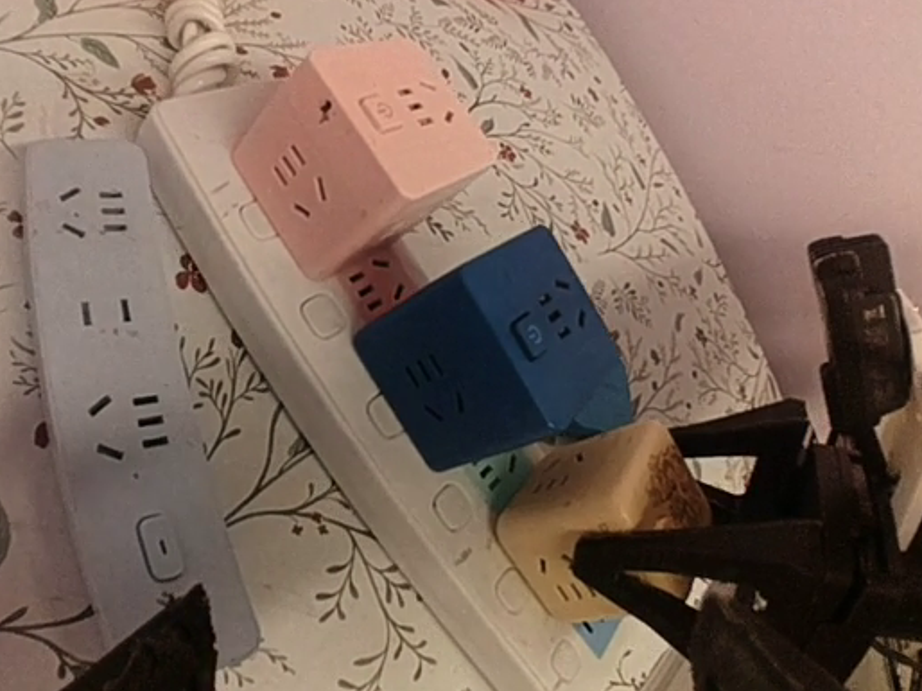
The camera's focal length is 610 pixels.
Q1. Estimate the position of the white power strip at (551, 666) with respect to the gripper's fingertips: three numbers x, y, z in cm, camera axes x right, y down, z forward.
A1. (3.9, 8.3, 12.2)

